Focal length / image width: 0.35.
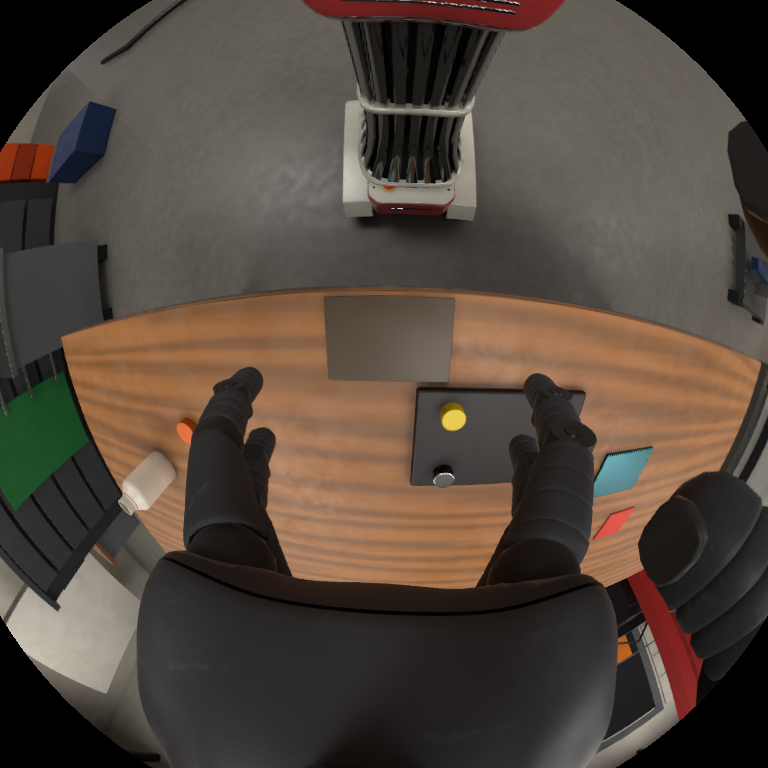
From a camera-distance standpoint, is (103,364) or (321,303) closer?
(321,303)

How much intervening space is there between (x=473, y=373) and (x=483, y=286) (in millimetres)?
896

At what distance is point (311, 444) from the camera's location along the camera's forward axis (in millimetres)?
330

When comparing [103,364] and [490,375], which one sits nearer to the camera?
[490,375]

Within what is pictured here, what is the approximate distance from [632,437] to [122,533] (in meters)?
4.310

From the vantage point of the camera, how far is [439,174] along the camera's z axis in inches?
25.35

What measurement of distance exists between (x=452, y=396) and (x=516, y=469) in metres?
0.166

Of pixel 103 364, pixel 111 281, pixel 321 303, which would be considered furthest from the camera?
pixel 111 281

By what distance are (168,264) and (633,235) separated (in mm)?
2443

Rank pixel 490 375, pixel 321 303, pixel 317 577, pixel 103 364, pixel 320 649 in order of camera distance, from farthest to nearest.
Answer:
pixel 317 577, pixel 103 364, pixel 490 375, pixel 321 303, pixel 320 649

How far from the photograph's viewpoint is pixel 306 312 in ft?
0.868

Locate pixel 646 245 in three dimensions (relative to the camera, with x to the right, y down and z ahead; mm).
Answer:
(1416, -747, 820)

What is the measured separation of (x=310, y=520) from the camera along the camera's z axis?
1.296ft

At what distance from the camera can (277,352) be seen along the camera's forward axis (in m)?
0.283

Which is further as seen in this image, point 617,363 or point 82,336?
point 82,336

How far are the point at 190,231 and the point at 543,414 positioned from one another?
153.6cm

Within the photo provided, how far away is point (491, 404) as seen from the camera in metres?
0.282

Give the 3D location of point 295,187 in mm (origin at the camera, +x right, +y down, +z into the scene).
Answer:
(-372, -825, 884)

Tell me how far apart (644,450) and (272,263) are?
52.83 inches

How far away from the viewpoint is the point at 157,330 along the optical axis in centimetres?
27.7

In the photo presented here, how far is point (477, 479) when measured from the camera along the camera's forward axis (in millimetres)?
326

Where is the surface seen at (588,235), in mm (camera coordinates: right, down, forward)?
(952, -691, 869)

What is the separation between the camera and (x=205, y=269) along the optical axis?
1028mm
